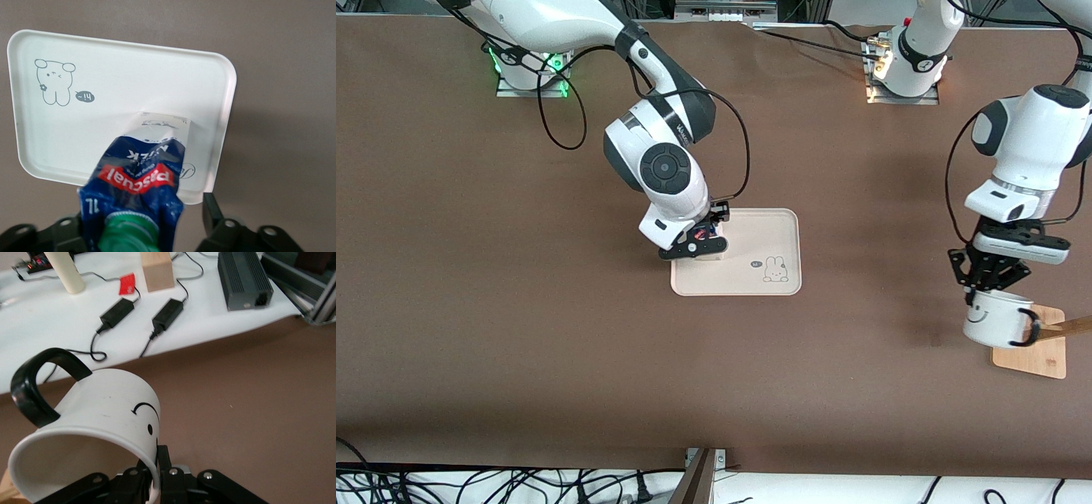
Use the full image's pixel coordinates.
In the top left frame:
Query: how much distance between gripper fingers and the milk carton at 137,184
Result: Approximately 46 millimetres
